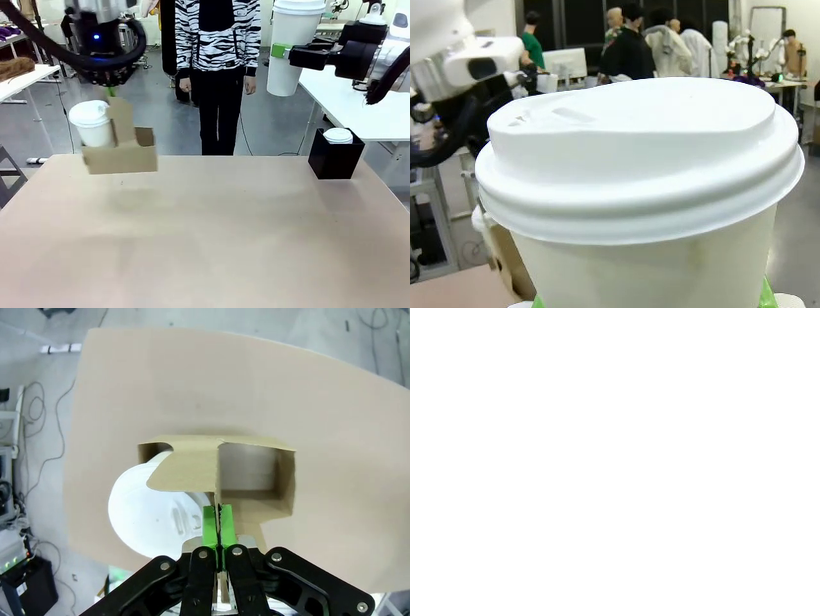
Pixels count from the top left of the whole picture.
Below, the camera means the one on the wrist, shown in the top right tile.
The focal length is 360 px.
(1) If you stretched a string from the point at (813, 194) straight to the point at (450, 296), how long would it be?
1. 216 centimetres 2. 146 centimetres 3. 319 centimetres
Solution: 3
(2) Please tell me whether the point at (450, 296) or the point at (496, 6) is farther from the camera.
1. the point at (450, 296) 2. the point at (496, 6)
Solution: 2
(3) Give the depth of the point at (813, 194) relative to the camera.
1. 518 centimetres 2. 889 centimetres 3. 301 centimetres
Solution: 3
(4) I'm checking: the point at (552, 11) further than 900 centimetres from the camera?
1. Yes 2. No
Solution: 2
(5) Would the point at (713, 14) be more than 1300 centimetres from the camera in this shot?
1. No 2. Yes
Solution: 1
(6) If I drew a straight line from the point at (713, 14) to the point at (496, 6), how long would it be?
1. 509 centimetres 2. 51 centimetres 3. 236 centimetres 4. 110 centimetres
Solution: 1
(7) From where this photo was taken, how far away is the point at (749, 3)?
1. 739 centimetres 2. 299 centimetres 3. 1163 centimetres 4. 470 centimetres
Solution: 1
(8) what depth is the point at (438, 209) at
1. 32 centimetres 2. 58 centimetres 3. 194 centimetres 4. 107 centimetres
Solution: 3
